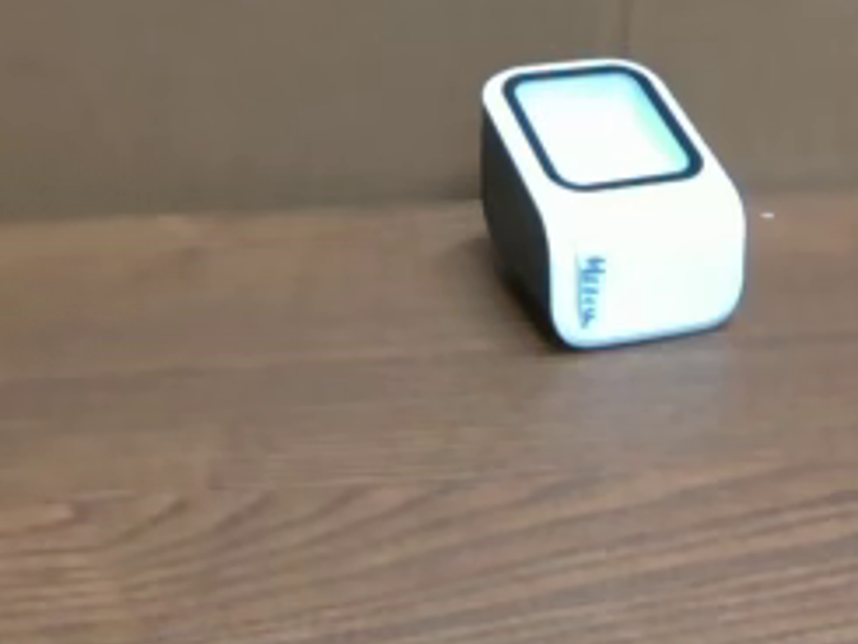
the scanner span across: 10.7 cm
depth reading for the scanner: 46.6 cm
